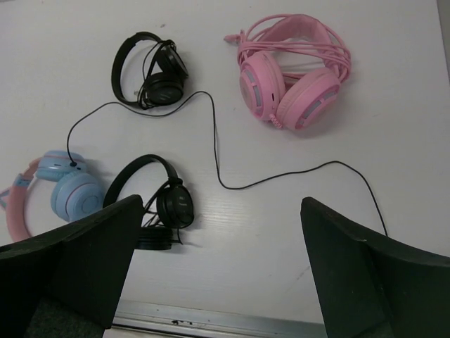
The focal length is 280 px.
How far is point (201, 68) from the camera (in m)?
0.545
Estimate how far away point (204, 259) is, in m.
0.450
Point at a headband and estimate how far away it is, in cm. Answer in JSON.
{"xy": [116, 186], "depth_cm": 50.4}
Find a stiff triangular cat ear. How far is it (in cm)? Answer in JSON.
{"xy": [5, 193], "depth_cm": 54.1}
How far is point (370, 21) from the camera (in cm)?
49.3
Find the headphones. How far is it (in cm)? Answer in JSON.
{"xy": [291, 108], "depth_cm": 39.5}
